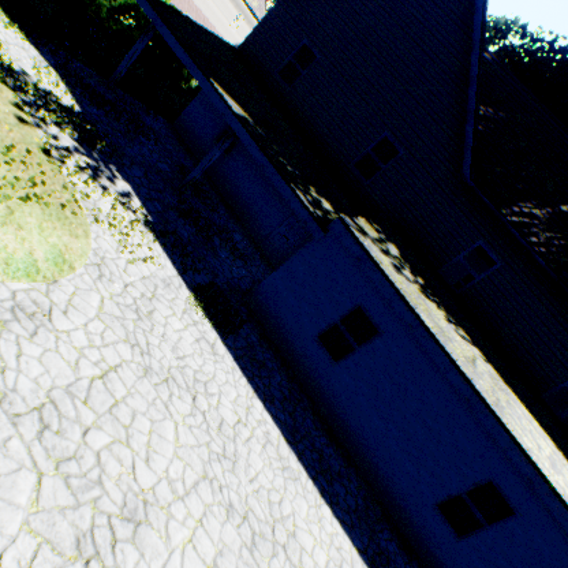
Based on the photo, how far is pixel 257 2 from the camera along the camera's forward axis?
4638 centimetres

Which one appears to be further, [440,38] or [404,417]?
[440,38]

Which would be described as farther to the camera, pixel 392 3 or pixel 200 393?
pixel 392 3

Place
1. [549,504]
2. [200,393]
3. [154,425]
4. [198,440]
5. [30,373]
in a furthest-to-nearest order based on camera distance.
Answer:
[549,504], [200,393], [198,440], [154,425], [30,373]

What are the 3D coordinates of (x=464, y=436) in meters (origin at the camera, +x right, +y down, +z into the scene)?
(4.16, 3.62, 10.43)

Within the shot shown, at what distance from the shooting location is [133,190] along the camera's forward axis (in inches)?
446

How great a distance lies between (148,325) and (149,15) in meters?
11.5

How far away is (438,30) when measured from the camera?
1643cm

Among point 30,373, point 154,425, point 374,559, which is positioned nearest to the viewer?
point 30,373

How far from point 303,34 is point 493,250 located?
421 inches

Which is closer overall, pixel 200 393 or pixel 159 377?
pixel 159 377

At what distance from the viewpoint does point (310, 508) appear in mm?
7954

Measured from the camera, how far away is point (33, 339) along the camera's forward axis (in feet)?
17.4

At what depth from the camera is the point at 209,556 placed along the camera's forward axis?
5218mm

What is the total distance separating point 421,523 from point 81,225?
1035 centimetres

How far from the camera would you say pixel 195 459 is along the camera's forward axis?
20.6 ft

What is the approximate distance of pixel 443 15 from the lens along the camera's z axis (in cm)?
1642

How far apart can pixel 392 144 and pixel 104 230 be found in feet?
38.5

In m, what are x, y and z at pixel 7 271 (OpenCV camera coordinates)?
(-3.88, -0.18, 5.74)

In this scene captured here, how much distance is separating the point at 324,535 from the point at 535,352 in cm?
1009

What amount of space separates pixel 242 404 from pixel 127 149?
28.7 feet

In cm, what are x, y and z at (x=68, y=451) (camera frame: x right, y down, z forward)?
(-249, 194, 459)

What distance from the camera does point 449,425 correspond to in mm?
10562
